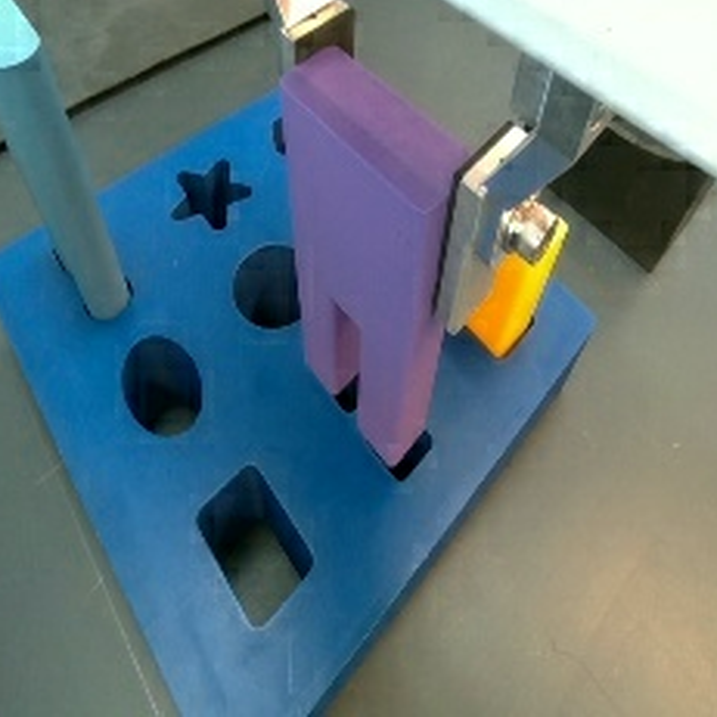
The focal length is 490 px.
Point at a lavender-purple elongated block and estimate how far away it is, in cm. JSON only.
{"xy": [370, 175], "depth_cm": 12.1}
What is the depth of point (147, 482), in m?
0.198
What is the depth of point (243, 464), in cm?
20.5
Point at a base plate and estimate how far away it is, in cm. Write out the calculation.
Pixel: (265, 445)
Endpoints: (22, 241), (437, 547)
Span in the image = √((437 - 22)² + (547 - 241)²) = 516 px
Real span ≈ 23.9 cm
Depth = focal length · real span / span in the image = 490 · 23.9 / 516 = 22.7 cm
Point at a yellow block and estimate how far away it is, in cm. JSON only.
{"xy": [501, 324], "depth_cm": 22.5}
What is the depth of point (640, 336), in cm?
31.3
